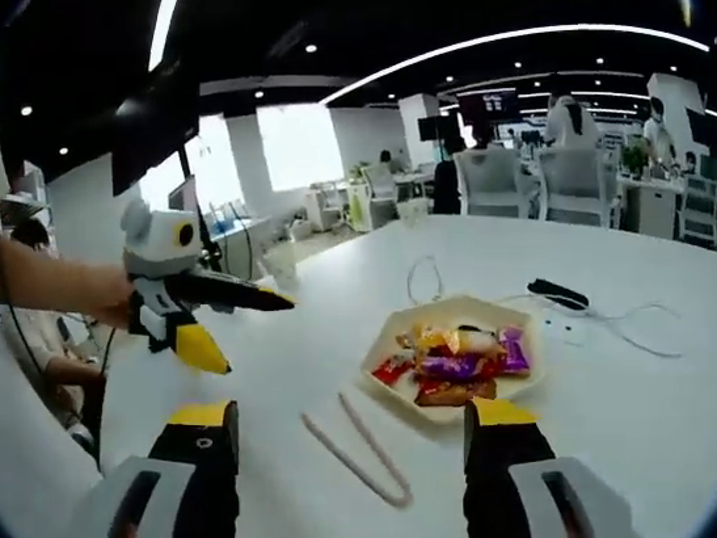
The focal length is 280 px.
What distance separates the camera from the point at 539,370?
239mm

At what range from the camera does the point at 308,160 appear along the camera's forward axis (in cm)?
505.8

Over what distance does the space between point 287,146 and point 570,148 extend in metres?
4.738

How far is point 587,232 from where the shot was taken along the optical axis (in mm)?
587

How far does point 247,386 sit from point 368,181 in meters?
3.573

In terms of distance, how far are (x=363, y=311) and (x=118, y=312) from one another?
0.370m

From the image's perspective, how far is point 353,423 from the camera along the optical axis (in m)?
0.253

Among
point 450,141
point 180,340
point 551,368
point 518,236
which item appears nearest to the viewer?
point 180,340

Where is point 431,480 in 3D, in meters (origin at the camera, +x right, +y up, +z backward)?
(0.062, -0.174, -0.174)

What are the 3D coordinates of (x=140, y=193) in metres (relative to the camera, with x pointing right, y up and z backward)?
(-3.241, 1.151, -3.102)

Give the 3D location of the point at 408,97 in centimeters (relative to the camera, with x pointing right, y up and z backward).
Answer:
(112.3, 378.1, -523.4)

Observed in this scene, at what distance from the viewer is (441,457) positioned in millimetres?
195

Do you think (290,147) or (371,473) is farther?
(290,147)

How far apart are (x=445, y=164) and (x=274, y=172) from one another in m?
3.473

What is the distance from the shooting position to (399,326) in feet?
1.222

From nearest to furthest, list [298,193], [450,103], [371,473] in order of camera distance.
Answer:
[371,473], [298,193], [450,103]

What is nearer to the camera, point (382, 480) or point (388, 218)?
point (382, 480)

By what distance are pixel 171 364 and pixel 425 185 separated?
403.7 cm

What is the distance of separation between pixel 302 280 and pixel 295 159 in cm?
484.2

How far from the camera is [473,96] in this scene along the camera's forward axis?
2.088 meters

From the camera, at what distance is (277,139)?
4606 mm

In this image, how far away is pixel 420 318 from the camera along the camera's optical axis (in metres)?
0.377

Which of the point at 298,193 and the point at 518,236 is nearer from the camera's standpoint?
the point at 518,236
